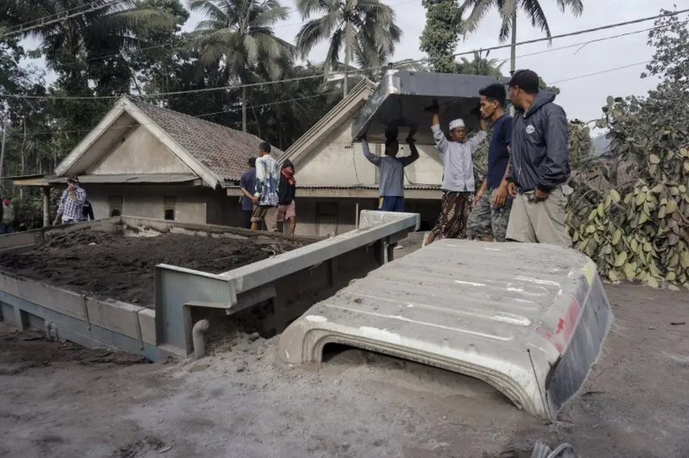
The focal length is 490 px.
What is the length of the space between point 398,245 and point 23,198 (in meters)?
24.3

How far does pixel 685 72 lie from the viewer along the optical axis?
14195 mm

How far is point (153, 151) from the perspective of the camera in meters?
15.7

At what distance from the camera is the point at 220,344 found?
2.62 metres

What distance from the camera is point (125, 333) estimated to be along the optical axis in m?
3.06

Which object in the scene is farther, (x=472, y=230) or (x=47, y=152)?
(x=47, y=152)

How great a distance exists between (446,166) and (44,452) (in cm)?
434

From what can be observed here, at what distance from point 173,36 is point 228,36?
521 cm

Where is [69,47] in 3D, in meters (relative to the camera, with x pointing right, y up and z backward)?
(-13.48, 8.93, -23.92)

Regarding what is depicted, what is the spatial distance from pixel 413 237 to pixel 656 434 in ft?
21.8

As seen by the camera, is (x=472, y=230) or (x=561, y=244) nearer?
(x=561, y=244)

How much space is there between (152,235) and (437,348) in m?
5.64

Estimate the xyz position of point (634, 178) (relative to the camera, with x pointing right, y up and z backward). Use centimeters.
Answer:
(313, 55, -527)

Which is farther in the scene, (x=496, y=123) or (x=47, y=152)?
(x=47, y=152)

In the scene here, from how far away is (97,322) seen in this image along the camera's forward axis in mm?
3297

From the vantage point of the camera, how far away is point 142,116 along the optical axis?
14562 millimetres

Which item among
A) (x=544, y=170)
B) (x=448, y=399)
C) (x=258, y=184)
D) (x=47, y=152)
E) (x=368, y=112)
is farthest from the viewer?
(x=47, y=152)

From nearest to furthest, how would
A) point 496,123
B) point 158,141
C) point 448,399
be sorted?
point 448,399
point 496,123
point 158,141

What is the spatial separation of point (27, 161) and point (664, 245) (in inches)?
1443

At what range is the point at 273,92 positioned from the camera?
31328mm

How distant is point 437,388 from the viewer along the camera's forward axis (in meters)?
2.04

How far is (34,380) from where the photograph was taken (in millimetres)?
2643

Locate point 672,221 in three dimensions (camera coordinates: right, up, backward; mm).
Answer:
(3193, 74, -4738)
